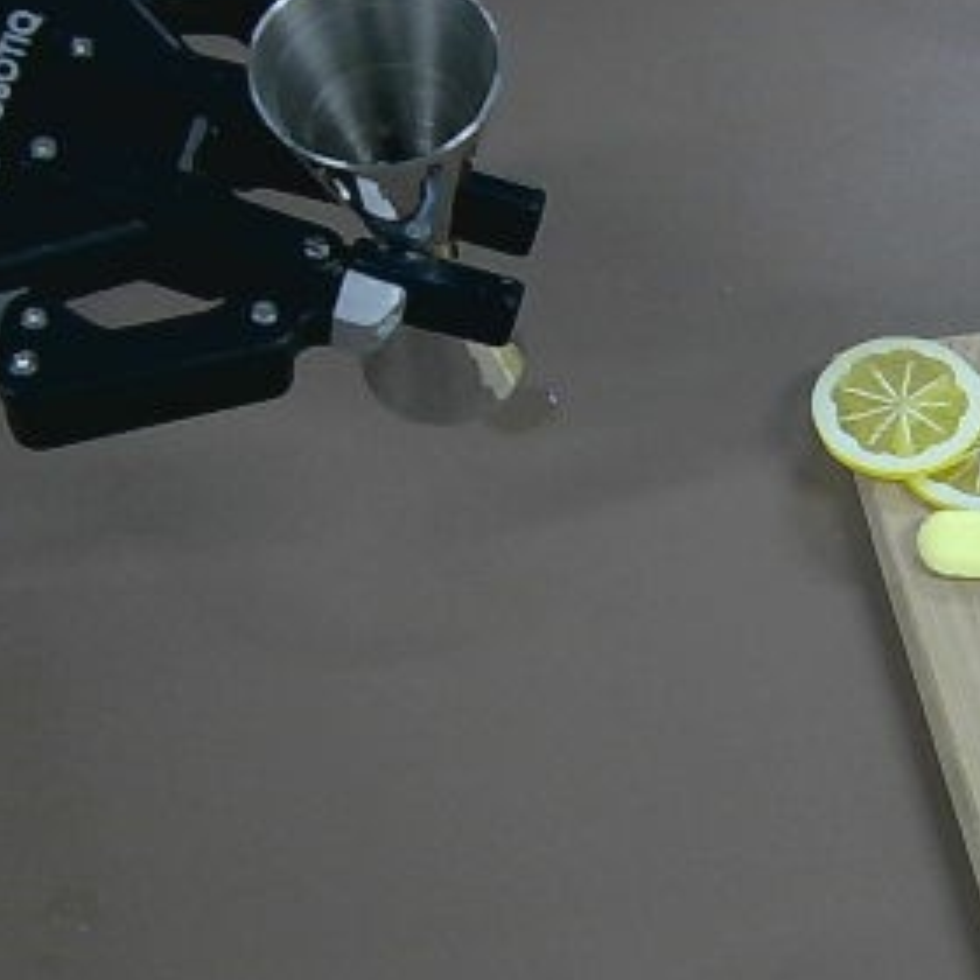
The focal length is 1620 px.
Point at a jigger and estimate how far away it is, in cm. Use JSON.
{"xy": [376, 82], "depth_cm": 33.2}
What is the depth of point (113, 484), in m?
0.543
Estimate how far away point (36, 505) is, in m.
0.537
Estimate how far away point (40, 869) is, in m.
0.469
